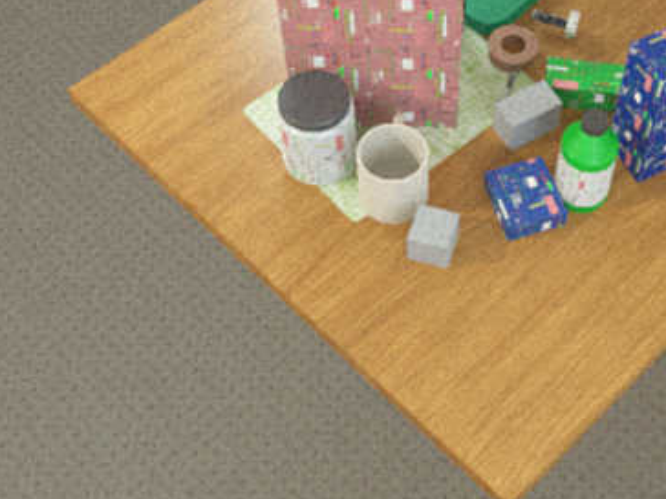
In the actual world, the bottle @ (586, 161) is how far from the box @ (526, 198)? Report lengths in meters. Leave out the unit.
0.1

what depth is the bottle @ (586, 161) at
Report lengths in meters. Leave out the unit.
1.3

Camera-to-block @ (527, 114) range? Report lengths in meters. Leave out the unit.
1.4

In this picture, how far from the camera is the spot at (299, 138)? Report lengths in meters. Leave out the unit.
1.3

